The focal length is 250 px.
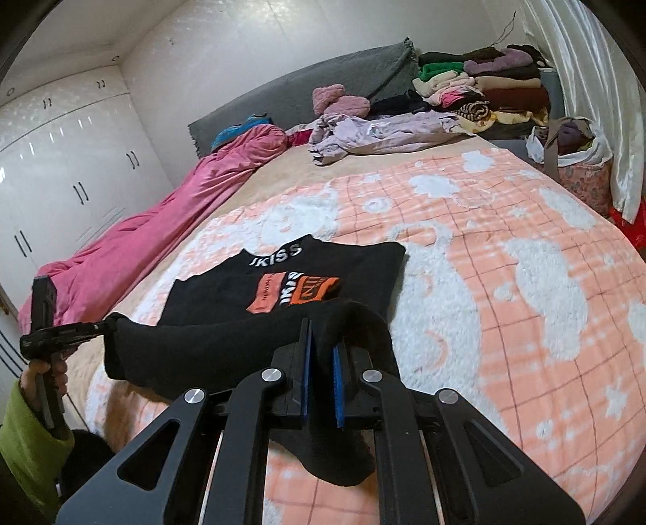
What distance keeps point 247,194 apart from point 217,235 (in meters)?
0.377

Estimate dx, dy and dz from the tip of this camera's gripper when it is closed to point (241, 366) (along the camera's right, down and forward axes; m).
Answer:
(-0.054, 0.031, 0.020)

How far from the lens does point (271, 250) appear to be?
0.463 metres

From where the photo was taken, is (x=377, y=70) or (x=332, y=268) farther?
(x=377, y=70)

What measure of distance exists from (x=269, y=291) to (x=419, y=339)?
204mm

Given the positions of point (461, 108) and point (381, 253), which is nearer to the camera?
point (381, 253)

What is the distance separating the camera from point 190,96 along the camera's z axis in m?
1.871

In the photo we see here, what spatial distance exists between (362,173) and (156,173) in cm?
282.2

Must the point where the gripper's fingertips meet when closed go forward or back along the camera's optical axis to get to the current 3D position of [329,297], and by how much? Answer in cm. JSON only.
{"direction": "forward", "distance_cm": 14.3}

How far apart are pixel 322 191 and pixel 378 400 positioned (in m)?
0.588

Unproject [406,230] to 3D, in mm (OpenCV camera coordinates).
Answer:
(126, -51, 350)

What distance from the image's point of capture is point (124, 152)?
187.2cm

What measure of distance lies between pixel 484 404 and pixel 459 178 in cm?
45.2

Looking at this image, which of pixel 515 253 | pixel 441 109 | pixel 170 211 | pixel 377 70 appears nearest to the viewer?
pixel 515 253

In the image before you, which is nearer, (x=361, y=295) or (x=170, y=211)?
(x=361, y=295)

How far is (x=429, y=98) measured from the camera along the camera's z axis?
127.2 cm

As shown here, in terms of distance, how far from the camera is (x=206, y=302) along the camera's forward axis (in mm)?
351

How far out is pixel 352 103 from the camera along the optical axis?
1.418 meters

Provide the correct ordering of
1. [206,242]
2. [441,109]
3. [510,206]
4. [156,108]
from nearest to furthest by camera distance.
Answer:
[510,206]
[206,242]
[441,109]
[156,108]

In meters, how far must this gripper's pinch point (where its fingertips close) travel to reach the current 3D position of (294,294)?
0.171

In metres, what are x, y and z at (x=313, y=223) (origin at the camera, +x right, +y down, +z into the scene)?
(-0.015, -0.084, 0.486)

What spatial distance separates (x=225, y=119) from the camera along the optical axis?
1.876 meters

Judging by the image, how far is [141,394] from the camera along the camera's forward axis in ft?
0.832

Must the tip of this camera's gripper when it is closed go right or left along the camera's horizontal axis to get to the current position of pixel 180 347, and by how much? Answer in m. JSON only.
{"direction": "left", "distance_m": 0.113}

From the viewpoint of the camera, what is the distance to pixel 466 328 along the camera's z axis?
0.633 feet

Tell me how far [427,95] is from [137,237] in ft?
6.180

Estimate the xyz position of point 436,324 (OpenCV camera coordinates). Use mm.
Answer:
(109, 56, 212)
